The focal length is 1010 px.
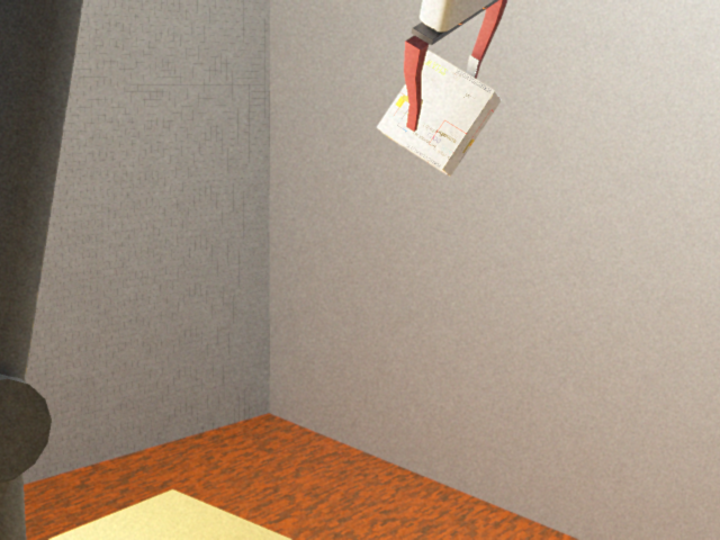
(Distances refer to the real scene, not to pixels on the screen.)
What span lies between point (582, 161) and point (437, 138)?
1908mm

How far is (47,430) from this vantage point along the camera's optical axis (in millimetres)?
676

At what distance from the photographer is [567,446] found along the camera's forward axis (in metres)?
2.879

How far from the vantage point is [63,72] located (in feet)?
2.156

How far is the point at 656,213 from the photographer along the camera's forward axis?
257.8 cm

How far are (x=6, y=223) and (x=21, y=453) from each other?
0.151 meters

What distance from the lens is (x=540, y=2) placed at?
9.028ft

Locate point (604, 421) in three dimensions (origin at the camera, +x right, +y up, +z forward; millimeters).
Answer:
(678, -419, 2776)

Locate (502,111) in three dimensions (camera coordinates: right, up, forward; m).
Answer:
(0.409, 0.455, 2.894)

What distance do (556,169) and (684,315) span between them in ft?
1.767

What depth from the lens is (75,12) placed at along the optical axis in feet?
2.157

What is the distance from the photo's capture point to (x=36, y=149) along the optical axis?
651mm

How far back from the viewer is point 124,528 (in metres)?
0.901

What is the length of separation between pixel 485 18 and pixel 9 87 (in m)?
0.426

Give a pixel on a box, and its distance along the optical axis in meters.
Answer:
(442,115), 0.898 meters
